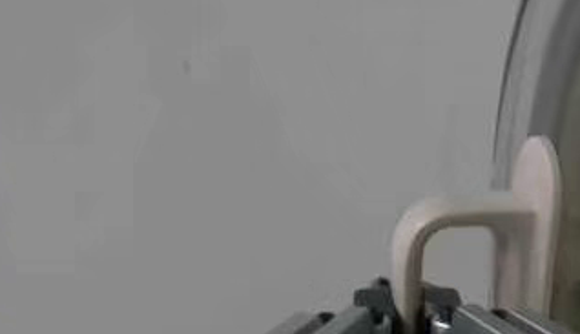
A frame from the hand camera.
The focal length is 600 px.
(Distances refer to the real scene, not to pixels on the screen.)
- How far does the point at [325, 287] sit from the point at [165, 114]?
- about 20.2 cm
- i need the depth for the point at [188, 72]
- about 52.2 cm
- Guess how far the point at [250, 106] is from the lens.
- about 51.6 cm
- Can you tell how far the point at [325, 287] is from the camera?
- about 52.3 cm
